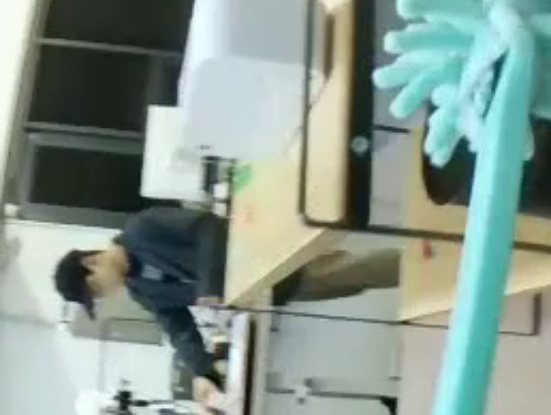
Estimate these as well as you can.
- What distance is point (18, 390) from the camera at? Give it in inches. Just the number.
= 237.3
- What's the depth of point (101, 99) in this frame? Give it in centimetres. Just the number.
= 637.9
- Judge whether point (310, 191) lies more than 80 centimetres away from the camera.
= No
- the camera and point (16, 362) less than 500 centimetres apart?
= No
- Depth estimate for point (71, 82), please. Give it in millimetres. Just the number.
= 6323
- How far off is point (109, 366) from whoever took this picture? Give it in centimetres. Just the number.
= 603.9
